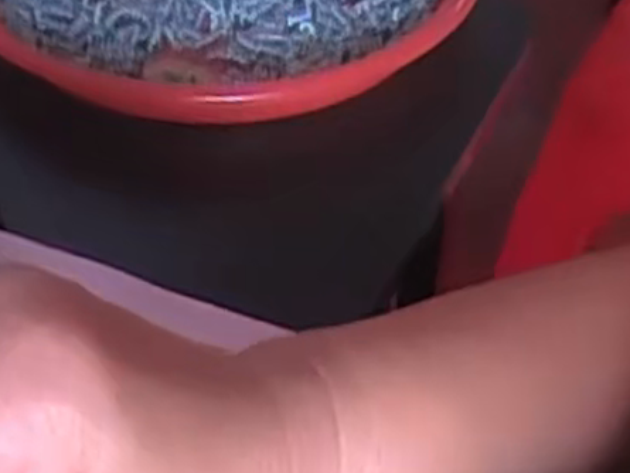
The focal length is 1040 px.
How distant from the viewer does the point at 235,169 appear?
1.463 feet

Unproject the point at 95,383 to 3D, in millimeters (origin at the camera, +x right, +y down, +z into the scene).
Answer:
(-42, 28, 196)

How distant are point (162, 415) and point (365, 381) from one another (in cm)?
6.8

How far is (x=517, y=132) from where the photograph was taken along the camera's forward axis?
0.492 metres

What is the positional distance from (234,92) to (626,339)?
18.1cm

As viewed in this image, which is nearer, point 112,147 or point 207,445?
point 207,445

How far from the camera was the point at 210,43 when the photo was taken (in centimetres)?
46.5

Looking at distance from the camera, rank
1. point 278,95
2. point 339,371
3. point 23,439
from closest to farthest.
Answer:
point 23,439
point 339,371
point 278,95

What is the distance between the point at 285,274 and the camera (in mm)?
495

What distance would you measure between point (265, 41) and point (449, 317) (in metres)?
0.204

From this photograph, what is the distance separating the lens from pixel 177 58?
46.1 cm

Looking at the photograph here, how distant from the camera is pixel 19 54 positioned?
418 mm

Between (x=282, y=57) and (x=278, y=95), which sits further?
(x=282, y=57)

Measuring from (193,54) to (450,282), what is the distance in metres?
0.174

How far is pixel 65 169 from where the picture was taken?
1.438 feet

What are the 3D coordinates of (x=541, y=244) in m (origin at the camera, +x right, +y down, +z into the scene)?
(0.202, 0.008, 0.935)

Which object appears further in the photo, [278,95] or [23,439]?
[278,95]

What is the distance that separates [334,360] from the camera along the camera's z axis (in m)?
0.264

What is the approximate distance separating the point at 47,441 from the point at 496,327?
0.145m

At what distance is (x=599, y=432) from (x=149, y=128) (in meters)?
0.229

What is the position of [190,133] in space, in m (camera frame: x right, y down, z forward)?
(-0.052, -0.042, 0.434)

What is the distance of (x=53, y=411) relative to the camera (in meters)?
0.192

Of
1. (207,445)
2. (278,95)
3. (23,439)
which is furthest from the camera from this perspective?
(278,95)
